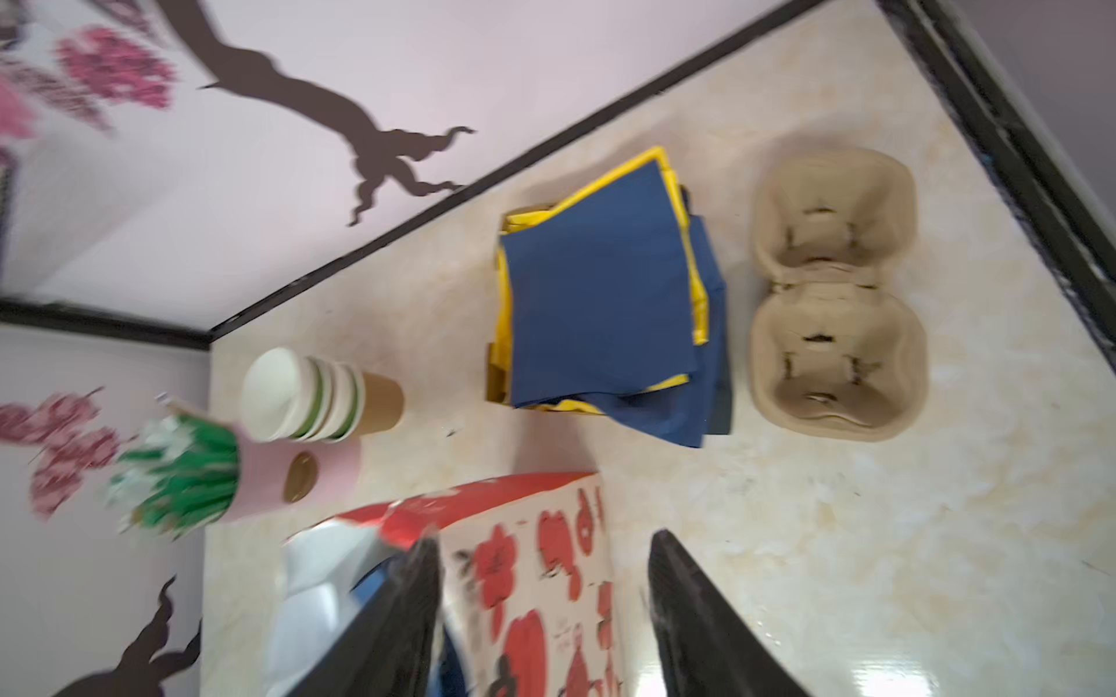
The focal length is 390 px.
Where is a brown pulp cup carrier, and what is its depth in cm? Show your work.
Pixel: (839, 361)
Edges: (839, 150), (839, 437)
Span in pixels = 437 - 150 = 287 px
True span ≈ 21.5 cm
Depth = focal length × true span / span in pixels = 390 × 21.5 / 287 = 29.2 cm
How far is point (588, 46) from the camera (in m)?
0.451
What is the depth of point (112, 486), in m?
0.406
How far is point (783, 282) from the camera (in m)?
0.318
